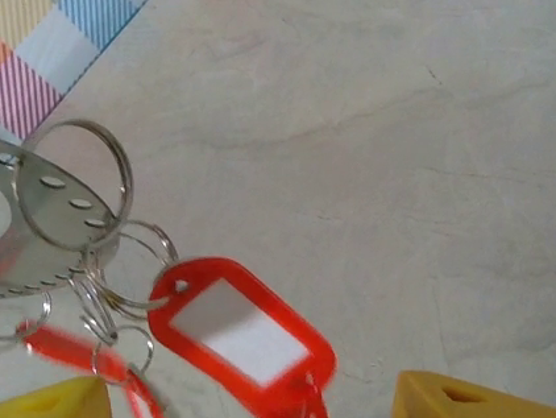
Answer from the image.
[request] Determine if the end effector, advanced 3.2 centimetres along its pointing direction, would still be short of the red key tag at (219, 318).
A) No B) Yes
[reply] A
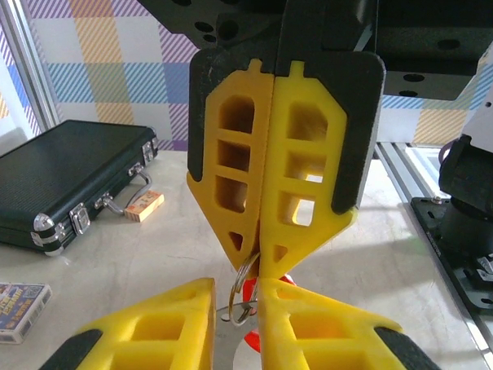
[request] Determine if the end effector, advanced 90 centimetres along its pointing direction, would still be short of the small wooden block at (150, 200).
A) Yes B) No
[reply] B
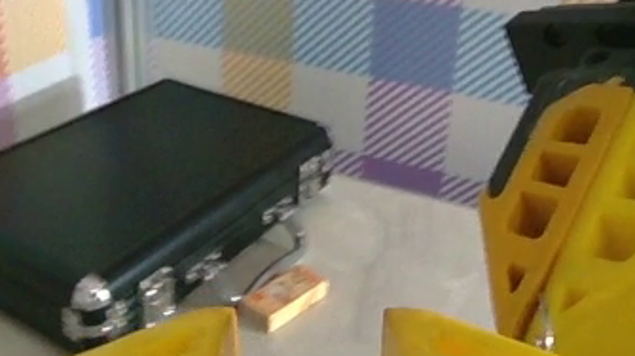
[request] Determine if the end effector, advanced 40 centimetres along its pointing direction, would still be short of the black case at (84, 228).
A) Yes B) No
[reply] B
